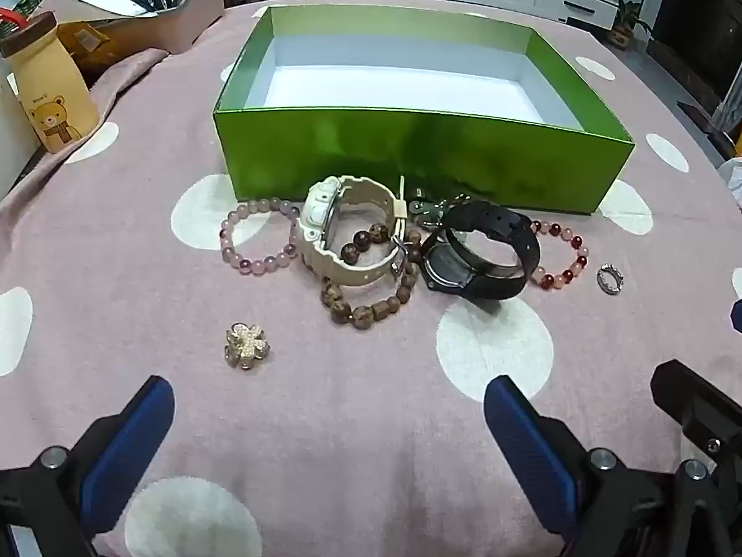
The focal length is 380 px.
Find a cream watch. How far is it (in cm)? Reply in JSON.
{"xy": [315, 224], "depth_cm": 19.7}
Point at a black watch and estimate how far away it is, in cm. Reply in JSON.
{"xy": [450, 269], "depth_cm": 21.3}
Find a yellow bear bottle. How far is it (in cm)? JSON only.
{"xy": [53, 92], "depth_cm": 26.1}
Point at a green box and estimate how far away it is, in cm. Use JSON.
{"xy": [457, 103], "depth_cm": 32.1}
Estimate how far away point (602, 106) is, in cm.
21.3
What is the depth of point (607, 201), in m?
0.26
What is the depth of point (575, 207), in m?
0.24
